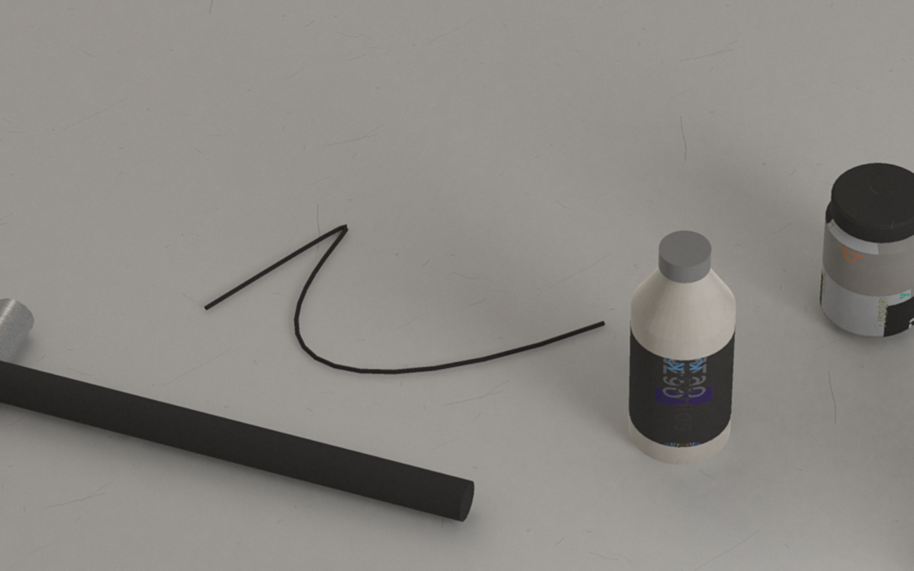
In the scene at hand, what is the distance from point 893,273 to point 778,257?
11.5 cm

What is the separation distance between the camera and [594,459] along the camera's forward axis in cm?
217.2

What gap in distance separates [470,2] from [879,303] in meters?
0.415

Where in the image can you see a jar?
[870,251]

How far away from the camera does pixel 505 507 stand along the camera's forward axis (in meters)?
2.146

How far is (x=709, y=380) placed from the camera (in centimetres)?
212.4

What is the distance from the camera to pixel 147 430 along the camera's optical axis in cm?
217.3

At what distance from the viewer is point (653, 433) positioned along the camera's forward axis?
2.157 meters

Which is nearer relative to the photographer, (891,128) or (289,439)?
(289,439)

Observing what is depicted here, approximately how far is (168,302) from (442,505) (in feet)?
0.841

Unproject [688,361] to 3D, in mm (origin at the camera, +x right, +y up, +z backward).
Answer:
(133, -44, -2107)

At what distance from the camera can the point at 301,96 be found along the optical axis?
241.2 centimetres

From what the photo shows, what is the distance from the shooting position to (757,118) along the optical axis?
2.387 meters

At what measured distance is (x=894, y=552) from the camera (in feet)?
6.937

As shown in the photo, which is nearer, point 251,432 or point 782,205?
point 251,432

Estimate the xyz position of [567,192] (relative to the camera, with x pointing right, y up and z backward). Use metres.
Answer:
(0.070, 0.059, -2.340)

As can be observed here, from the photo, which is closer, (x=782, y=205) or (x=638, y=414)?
(x=638, y=414)

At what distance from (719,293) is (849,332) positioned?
0.161 metres
